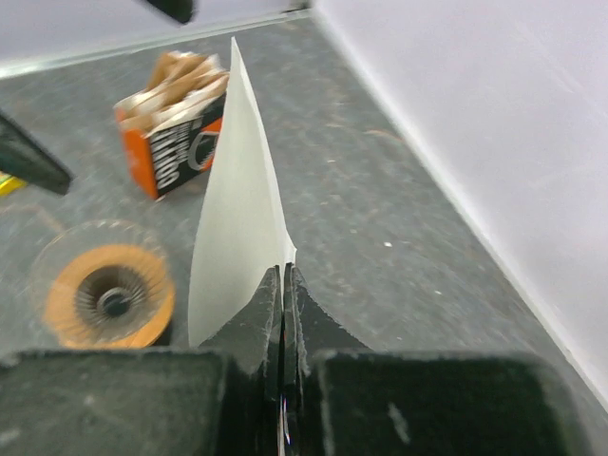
What's the distance from my viewpoint to the point at x=99, y=190? In mm, please. Reply in plain English.
=> 528 mm from the camera.
Where along the depth axis is the point at x=471, y=50, counting from the camera? In mm, please. Reply in plain English.
=> 589 mm, roughly.
Judging from the image, how far is the point at x=370, y=206 from the point at x=99, y=190? In mm, please. Reply in plain English.
=> Estimated: 384 mm.
Does the gap between the lens and the point at x=108, y=324 exceed 830 mm? (yes/no)
=> No.
In this image, is the point at x=370, y=206 over 1000 mm away from the camera? (yes/no)
=> No.
What's the z-distance of the point at x=287, y=40 from the camera? In mm, please. Reply in plain English.
=> The point at x=287, y=40 sits about 749 mm away.
